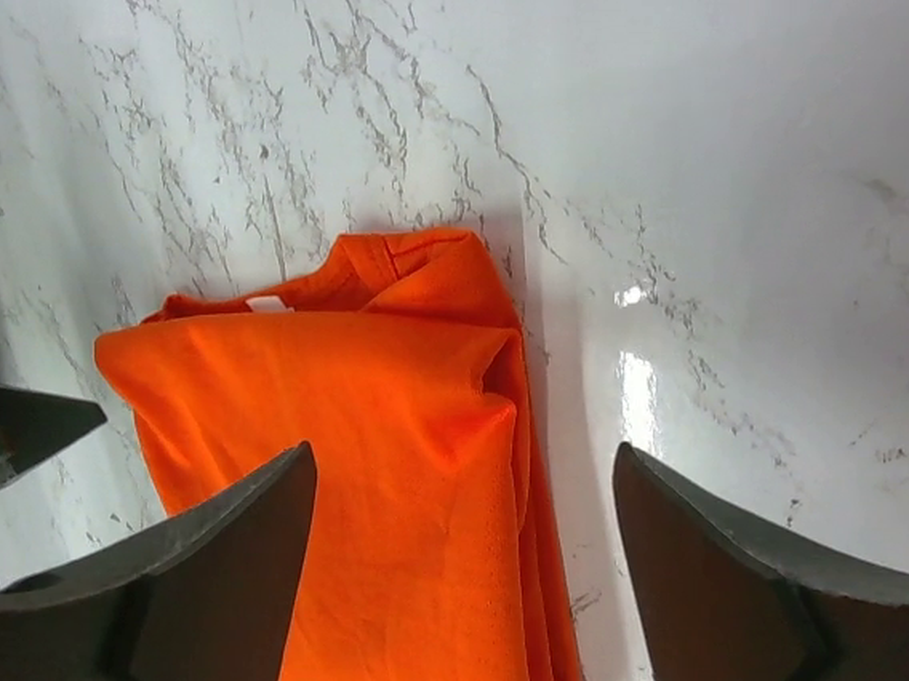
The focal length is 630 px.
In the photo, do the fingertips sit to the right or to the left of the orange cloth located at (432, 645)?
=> right
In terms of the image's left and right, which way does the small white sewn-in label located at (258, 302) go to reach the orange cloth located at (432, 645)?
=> right
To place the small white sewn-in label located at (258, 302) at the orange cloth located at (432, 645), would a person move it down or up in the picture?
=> down
